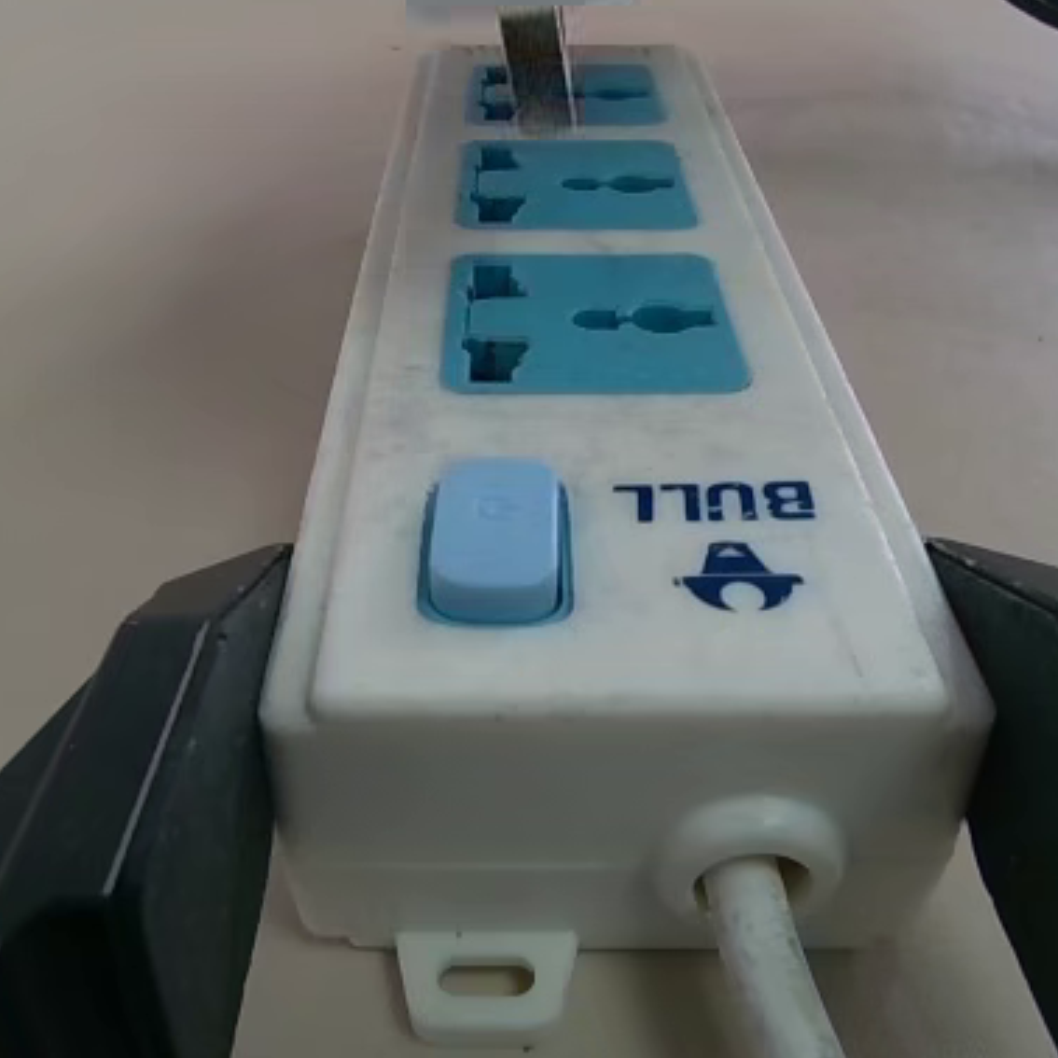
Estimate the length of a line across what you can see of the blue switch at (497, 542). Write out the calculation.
True size ≈ 1.2 cm
Edge pixels: (426, 542), (566, 542)
Apparent size = 566 − 426 = 140 px
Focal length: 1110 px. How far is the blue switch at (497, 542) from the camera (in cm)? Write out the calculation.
Distance = focal length × true size ÷ apparent size = 1110 × 1.2 ÷ 140 = 9.5 cm
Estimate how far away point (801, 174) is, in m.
0.249
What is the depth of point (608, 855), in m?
0.091
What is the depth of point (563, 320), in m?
0.131
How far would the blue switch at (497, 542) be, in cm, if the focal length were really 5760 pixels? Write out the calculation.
Distance = focal length × true size ÷ apparent size = 5760 × 1.2 ÷ 140 = 49.4 cm
